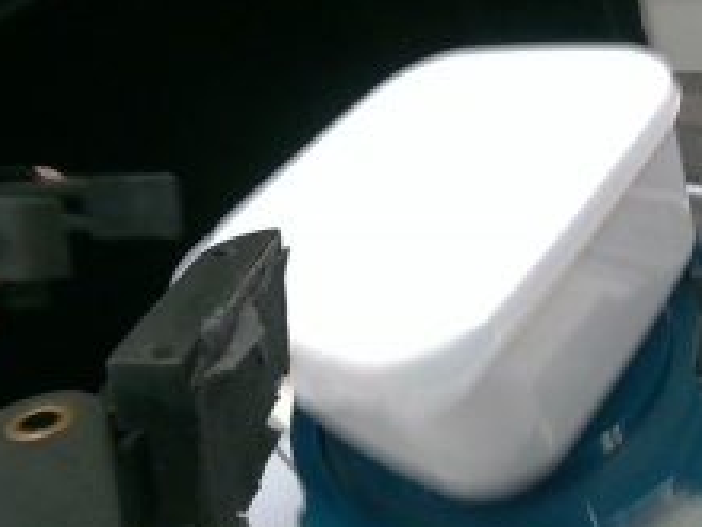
> how about pixel (x=432, y=46), is it farther than 0.8 m from the camera
(Y/N)
Y
> Checking: how far is pixel (x=126, y=199) from my camera right now (m)? Number only.
0.28
> How far off is pixel (x=65, y=458) from whoever took this picture (m)? Number only.
0.07
> Please determine how far apart pixel (x=65, y=458) and pixel (x=582, y=36) are. (Unit: m) Number only.
1.58
> How far from the camera would you say pixel (x=106, y=30) is (m)? Number only.
1.16
> What distance is pixel (x=276, y=94) from the camera at (m)? Number only.
1.40
> How far is pixel (x=582, y=36) from me, looking through this camera (m)? Number only.
1.46
